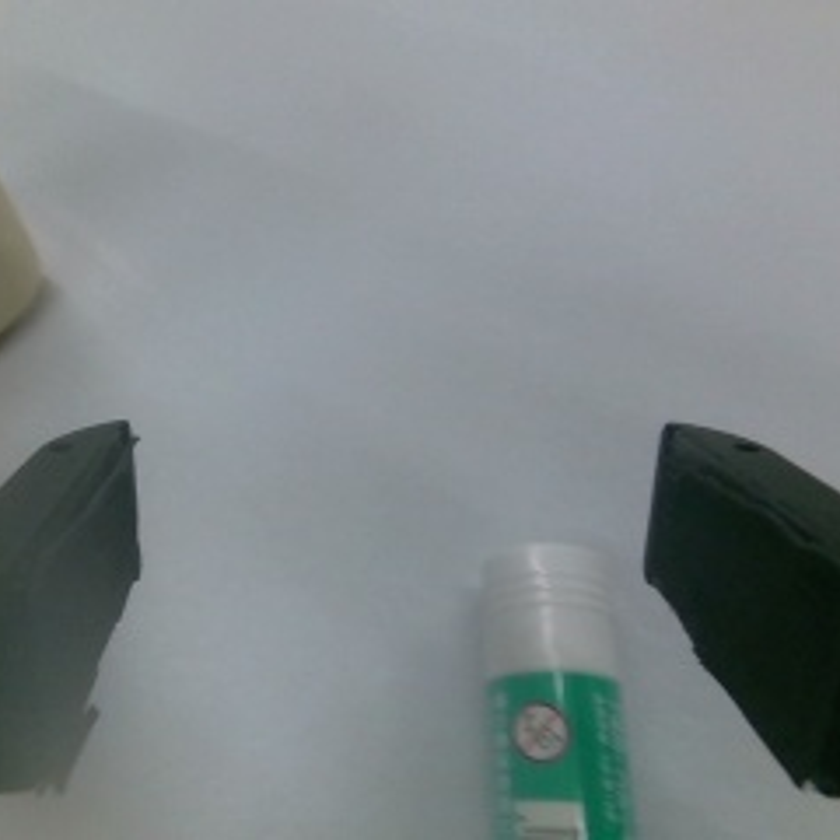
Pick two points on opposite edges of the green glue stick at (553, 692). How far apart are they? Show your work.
Physical size ~ 2.3 cm
Edge pixels: (487, 696), (616, 689)
Apparent size = sqrt((616 - 487)**2 + (696 - 689)**2) = 129 px
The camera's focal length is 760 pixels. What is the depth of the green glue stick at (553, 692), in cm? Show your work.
Depth = focal length * physical size / apparent size = 760 * 2.3 / 129 = 13.6 cm
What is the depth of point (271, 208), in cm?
25.0
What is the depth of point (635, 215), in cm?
23.0
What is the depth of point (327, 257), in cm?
23.5
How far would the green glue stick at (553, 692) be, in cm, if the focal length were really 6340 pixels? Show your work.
Depth = focal length * physical size / apparent size = 6340 * 2.3 / 129 = 113.0 cm
